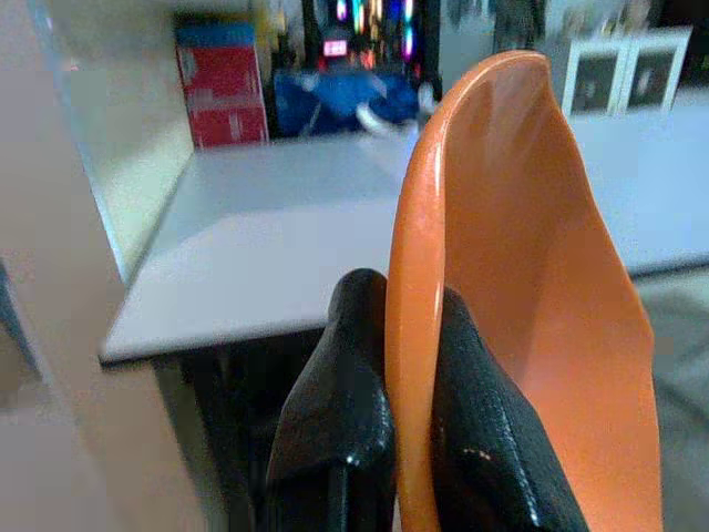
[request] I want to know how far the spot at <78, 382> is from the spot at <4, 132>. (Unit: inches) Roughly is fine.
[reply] Roughly 9 inches.
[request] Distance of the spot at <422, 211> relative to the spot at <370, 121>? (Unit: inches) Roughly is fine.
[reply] They're about 41 inches apart.
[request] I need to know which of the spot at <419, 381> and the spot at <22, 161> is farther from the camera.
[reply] the spot at <22, 161>
